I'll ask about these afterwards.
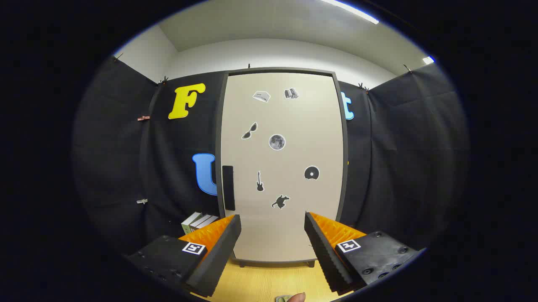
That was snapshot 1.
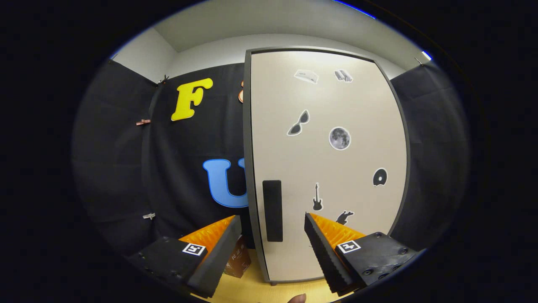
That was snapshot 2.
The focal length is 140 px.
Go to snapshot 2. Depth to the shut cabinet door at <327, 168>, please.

0.247 meters

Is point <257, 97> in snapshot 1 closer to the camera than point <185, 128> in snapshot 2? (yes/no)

yes

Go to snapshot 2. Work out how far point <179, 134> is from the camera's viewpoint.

0.733 meters

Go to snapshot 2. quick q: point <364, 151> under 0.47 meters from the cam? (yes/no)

yes

